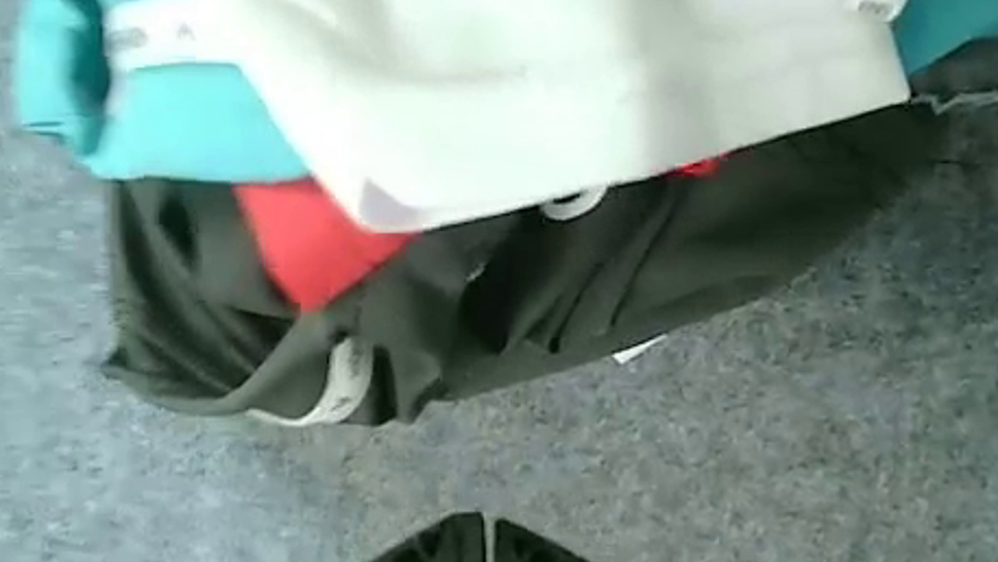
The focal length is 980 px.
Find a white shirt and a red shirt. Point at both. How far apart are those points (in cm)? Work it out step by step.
White shirt: pixel (545, 27), depth ~ 12.2 cm
Red shirt: pixel (312, 240), depth ~ 13.6 cm
Offset in the image plane ~ 4.0 cm
Depth offset = 13.6 - 12.2 = 1.4 cm
Distance = sqrt(offset in the image plane**2 + depth offset**2) = sqrt(4.0**2 + 1.4**2) = 4.2 cm
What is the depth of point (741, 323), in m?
0.226
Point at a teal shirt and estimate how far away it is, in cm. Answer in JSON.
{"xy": [164, 101], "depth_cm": 16.2}
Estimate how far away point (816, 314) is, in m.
0.221
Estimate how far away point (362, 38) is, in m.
0.120
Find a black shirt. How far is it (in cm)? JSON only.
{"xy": [567, 297], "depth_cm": 21.1}
